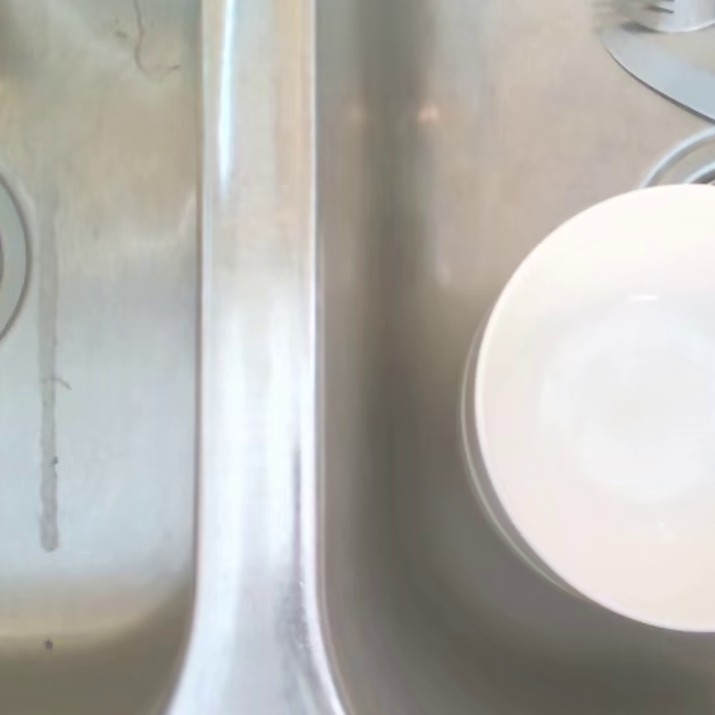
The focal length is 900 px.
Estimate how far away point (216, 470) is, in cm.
21.1
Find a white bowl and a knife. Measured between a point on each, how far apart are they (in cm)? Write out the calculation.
White bowl: pixel (687, 383), depth: about 34.3 cm
Knife: pixel (691, 86), depth: about 42.2 cm
Difference in the image plane: about 13.8 cm
Depth difference = 42.2 - 34.3 = 7.9 cm
Straight-line distance = sqrt(difference in the image plane^2 + depth difference^2) = sqrt(13.8^2 + 7.9^2) = 15.9 cm
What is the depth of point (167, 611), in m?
0.403
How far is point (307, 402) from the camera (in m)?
0.214
